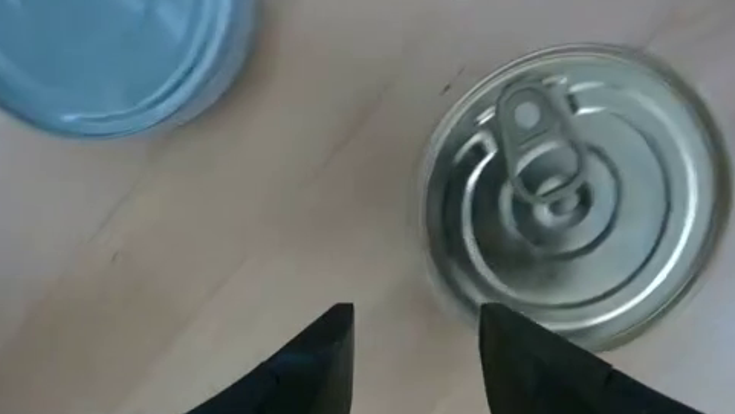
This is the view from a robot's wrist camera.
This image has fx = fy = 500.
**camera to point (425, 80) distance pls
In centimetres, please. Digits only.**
16.9

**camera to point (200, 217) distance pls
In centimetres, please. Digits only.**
17.6

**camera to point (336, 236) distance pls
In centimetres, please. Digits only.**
17.9

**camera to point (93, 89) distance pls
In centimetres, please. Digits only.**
13.3

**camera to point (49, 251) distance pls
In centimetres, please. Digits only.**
17.7

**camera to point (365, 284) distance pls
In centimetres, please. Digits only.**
18.2

